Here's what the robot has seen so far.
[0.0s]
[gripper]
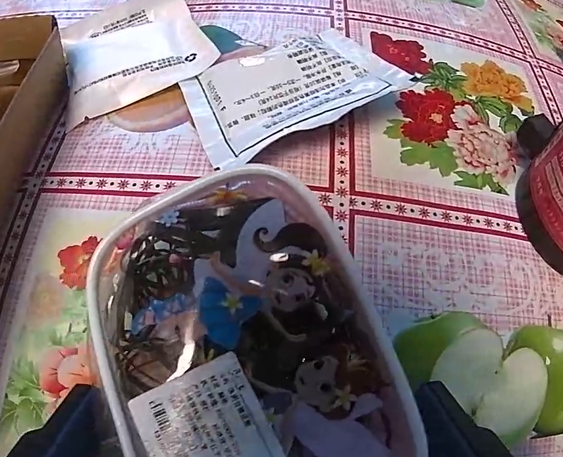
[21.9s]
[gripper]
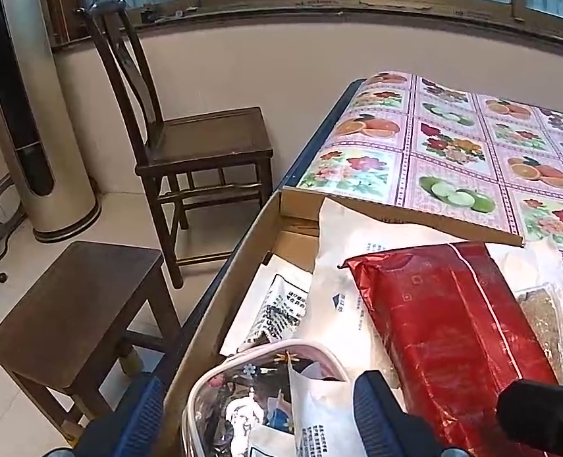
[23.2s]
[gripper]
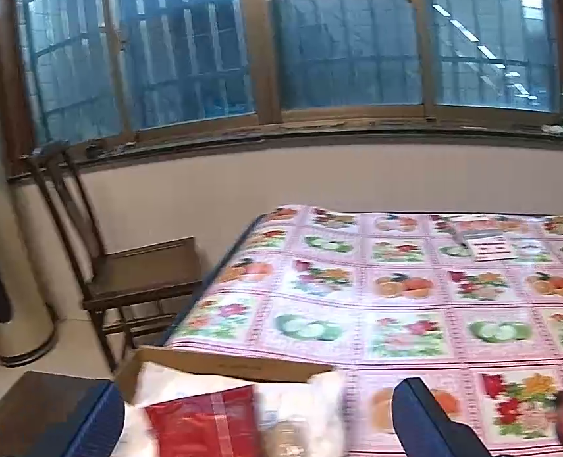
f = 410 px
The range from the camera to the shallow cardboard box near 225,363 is 14.8 in.
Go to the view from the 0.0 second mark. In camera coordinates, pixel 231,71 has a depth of 6.5 in.
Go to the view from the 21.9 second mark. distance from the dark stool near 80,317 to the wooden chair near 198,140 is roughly 30.1 in
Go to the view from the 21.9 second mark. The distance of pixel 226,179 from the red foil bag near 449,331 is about 50.9 in.
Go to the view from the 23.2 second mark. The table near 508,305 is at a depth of 19.3 in.
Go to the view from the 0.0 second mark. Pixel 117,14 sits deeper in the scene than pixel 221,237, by 3.6 in.
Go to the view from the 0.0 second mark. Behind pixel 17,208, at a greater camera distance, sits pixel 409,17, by 2.6 in.
